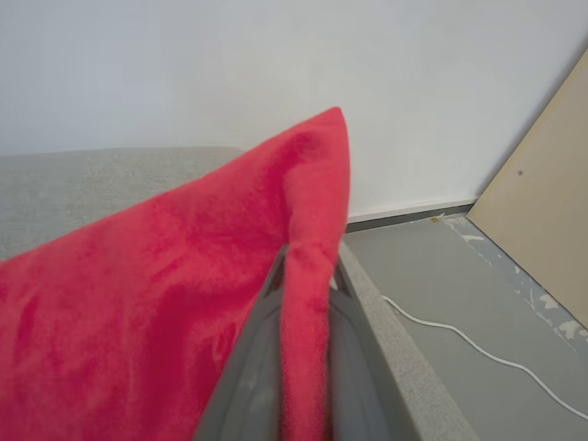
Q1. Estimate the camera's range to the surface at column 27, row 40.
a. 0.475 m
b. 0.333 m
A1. b.

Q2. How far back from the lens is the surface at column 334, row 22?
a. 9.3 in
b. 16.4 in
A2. b.

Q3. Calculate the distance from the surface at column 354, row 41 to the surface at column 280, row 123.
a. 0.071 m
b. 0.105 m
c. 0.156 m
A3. c.

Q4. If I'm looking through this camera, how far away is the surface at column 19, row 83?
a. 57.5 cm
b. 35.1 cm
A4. b.

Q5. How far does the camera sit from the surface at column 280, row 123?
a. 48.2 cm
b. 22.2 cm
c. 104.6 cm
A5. a.

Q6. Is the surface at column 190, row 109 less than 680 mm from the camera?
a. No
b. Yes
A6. b.

